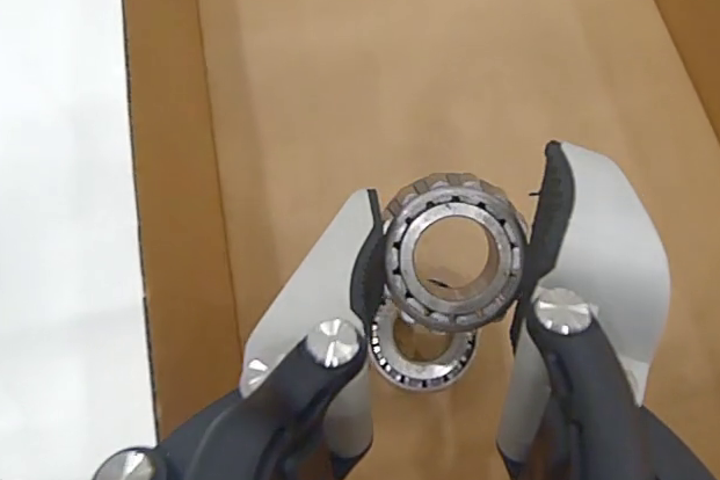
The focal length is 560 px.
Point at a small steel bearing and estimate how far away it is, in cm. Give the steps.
Pixel: (444, 195)
Edges: (456, 173), (456, 331)
Span in pixels = 331 − 173 = 158 px
True span ≈ 3.5 cm
Distance from the camera = focal length × true span / span in pixels = 560 × 3.5 / 158 = 12.4 cm
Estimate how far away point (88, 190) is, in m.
0.225
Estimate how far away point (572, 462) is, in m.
0.069
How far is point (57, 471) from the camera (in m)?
0.191
